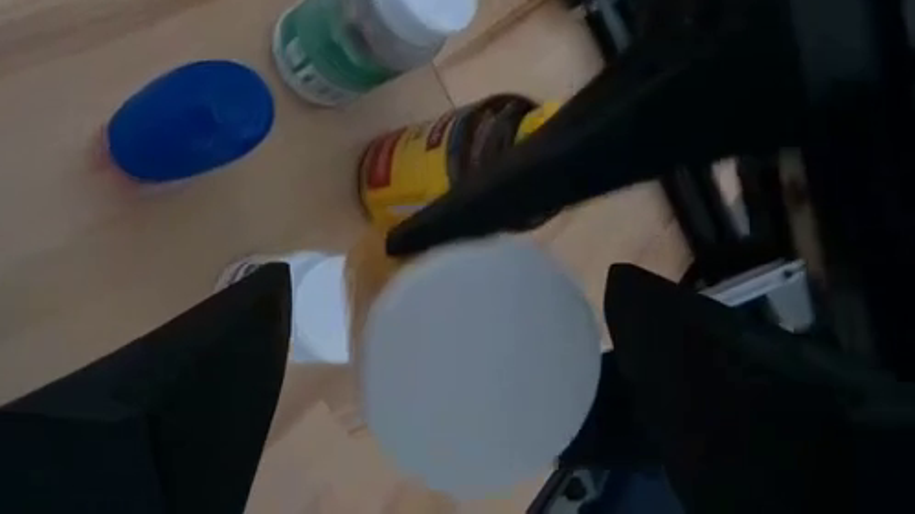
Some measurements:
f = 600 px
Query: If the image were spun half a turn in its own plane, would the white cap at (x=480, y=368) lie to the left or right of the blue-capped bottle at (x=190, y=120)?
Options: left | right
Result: left
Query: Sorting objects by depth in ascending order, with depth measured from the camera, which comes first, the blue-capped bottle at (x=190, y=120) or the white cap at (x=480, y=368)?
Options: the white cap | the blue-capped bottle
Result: the white cap
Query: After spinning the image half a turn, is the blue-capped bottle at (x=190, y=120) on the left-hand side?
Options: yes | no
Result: no
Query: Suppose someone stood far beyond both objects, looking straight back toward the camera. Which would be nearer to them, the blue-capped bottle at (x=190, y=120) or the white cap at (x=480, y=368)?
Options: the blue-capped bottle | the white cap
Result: the blue-capped bottle
